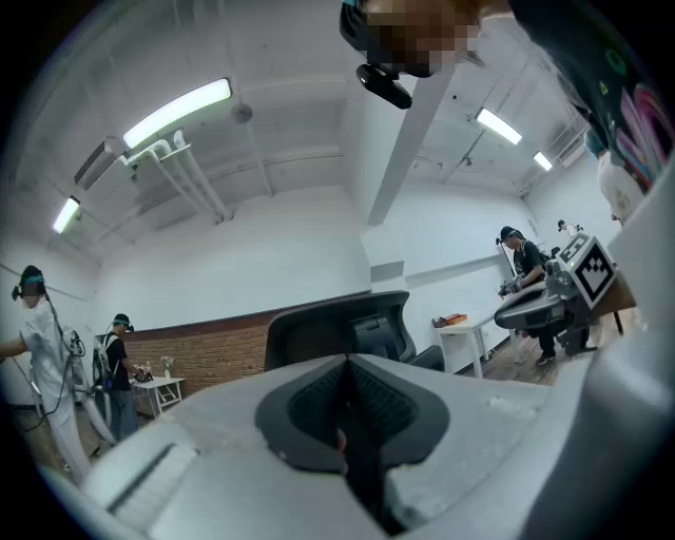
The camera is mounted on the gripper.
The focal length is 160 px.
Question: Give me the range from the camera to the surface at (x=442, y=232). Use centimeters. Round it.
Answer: 204 centimeters

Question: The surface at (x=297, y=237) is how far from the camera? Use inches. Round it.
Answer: 75 inches

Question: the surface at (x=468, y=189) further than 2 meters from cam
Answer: yes

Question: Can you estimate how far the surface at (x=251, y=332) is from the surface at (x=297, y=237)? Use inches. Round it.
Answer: 49 inches

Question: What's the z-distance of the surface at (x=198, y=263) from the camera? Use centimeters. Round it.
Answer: 173 centimeters

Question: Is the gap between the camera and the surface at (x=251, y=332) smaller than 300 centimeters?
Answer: yes

